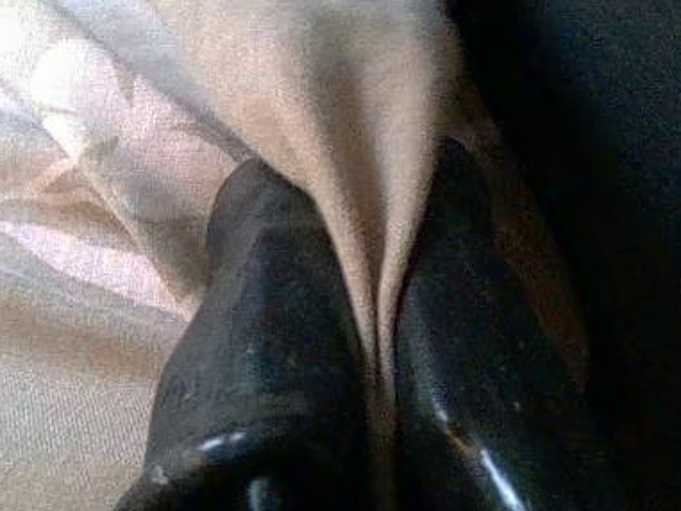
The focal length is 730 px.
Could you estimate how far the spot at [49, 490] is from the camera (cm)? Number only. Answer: 8.4
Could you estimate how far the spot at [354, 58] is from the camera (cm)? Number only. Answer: 7.4
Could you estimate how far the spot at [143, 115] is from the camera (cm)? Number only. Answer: 10.2
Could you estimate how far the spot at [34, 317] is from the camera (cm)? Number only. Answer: 9.6
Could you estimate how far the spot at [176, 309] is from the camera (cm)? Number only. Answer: 9.7
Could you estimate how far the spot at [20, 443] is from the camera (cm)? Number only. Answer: 8.6
